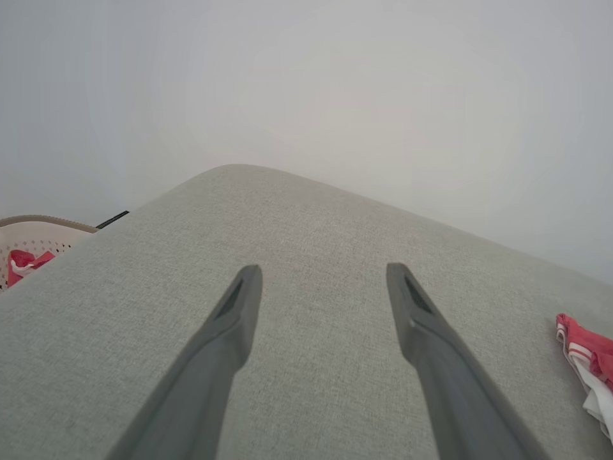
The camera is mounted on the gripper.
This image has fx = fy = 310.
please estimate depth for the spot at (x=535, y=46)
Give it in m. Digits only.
0.468
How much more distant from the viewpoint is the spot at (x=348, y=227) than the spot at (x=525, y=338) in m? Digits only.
0.115
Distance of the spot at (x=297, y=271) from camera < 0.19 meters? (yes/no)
No
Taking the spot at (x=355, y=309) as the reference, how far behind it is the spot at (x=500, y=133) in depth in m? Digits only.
0.274
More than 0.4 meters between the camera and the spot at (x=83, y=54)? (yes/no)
Yes
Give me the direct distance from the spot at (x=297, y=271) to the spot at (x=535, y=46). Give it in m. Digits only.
0.534
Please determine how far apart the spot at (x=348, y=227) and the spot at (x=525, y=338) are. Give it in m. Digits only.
0.220
